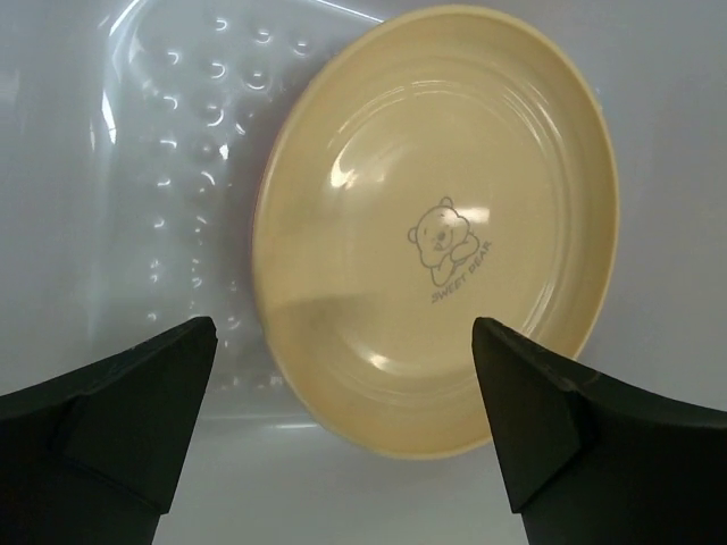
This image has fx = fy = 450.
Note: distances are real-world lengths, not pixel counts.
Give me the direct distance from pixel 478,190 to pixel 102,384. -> 7.5 inches or so.
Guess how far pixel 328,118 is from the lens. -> It's roughly 7.2 inches from the lens.
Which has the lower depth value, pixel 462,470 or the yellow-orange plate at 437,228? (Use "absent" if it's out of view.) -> The closer one is the yellow-orange plate at 437,228.
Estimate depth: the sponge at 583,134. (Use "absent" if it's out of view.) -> absent
